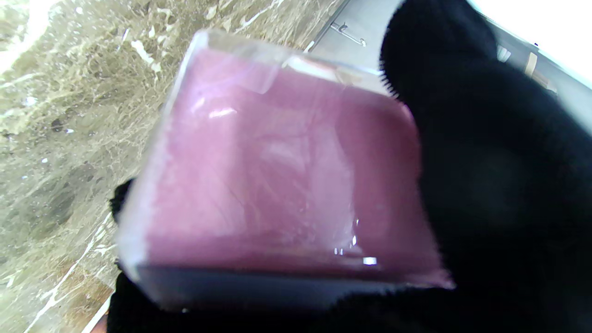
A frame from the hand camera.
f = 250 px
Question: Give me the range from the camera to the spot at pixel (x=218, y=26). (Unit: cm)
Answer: Maybe 24.5 cm.

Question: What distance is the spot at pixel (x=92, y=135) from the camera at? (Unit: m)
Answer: It's 0.184 m away.

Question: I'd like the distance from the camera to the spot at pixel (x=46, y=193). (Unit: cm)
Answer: Around 17.7 cm.

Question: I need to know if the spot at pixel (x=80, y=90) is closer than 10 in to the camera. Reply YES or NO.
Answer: YES.

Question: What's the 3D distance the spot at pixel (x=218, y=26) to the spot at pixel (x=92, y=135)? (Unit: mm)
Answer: Close to 149 mm.

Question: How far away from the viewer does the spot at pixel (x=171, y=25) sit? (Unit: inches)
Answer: 7.5 in or so.

